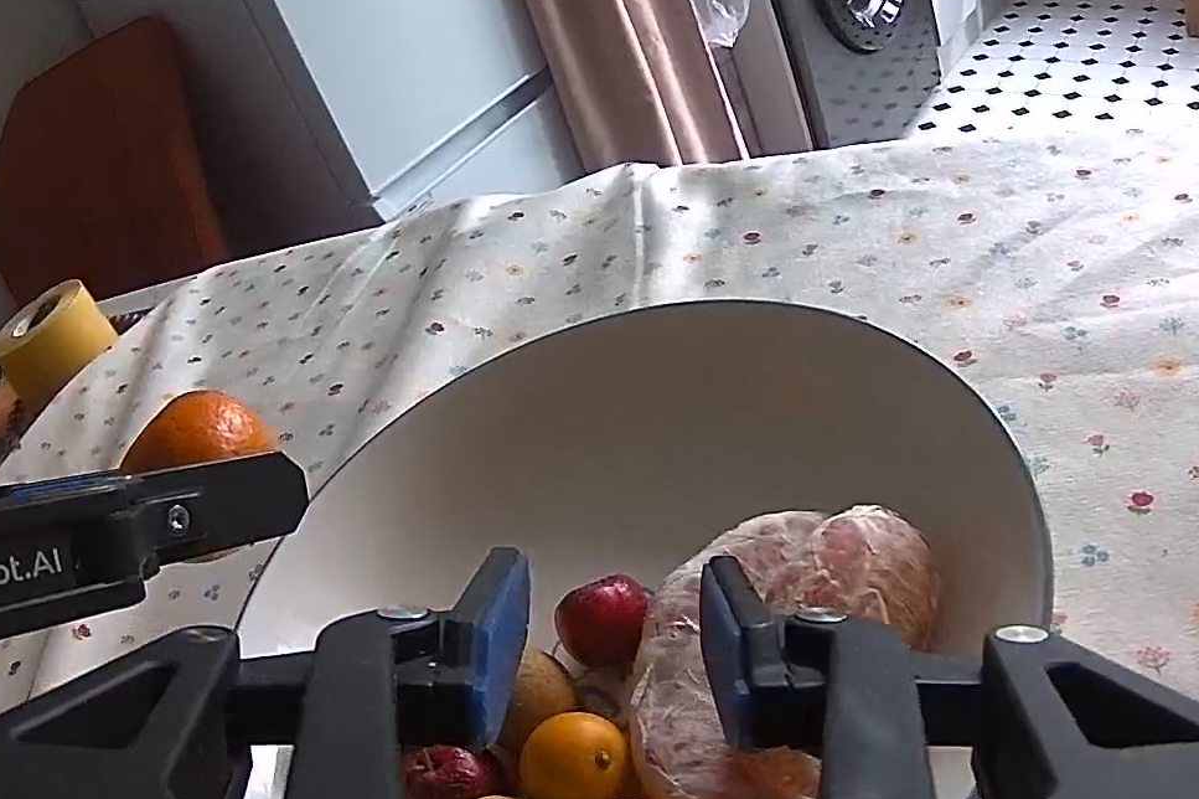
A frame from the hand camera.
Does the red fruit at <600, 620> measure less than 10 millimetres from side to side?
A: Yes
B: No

B: No

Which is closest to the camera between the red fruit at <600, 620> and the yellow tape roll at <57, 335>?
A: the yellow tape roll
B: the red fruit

B: the red fruit

